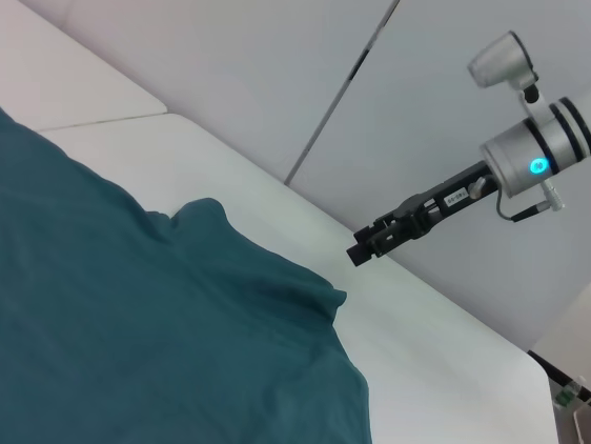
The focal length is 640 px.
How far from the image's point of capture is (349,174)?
2.625ft

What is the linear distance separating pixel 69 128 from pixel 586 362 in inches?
83.38

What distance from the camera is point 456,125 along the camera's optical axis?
2.426 feet

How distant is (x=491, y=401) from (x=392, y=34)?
0.415 meters

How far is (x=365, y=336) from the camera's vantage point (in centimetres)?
59.4

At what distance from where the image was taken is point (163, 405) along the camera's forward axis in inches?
14.96

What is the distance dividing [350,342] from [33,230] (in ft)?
0.911

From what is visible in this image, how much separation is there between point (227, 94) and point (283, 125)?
8.5cm

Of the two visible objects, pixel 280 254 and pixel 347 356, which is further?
pixel 280 254

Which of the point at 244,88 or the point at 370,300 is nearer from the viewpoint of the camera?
the point at 370,300

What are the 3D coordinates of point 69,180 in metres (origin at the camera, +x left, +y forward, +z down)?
(0.189, 0.543, -0.035)

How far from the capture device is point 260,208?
2.355 feet

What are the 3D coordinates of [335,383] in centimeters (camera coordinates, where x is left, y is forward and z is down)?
(-3.1, 48.6, 12.3)

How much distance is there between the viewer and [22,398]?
33.3 centimetres

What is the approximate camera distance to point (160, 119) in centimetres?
79.1

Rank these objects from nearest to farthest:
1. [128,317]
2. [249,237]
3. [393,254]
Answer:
[128,317]
[249,237]
[393,254]

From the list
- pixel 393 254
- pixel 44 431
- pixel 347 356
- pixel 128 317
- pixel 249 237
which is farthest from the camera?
pixel 393 254

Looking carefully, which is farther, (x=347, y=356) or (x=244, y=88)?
(x=244, y=88)

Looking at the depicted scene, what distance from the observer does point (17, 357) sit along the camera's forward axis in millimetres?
354

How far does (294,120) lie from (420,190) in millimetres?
179

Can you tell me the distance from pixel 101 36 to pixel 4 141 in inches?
14.72

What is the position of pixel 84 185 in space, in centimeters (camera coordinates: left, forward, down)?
(17.8, 54.7, -3.1)

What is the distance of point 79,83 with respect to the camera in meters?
0.746
